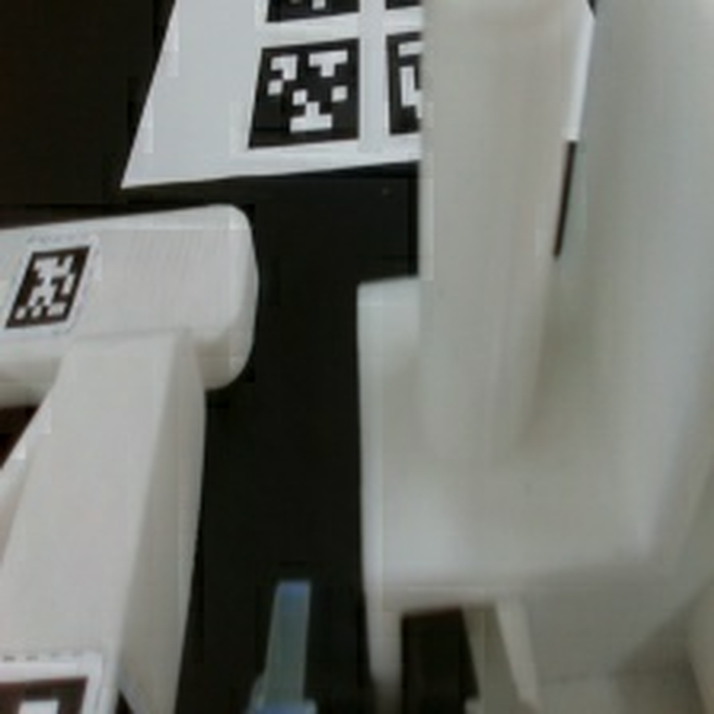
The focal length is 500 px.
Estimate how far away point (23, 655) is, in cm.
10.1
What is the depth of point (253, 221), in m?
0.20
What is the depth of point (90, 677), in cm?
9.9
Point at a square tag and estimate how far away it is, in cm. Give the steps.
Location: (307, 94)
Endpoints: (256, 97), (358, 89)
Apparent size = √((358 - 256)² + (97 - 89)²) = 102 px
Physical size ≈ 4.7 cm
Depth = focal length · physical size / apparent size = 500 · 4.7 / 102 = 23.0 cm
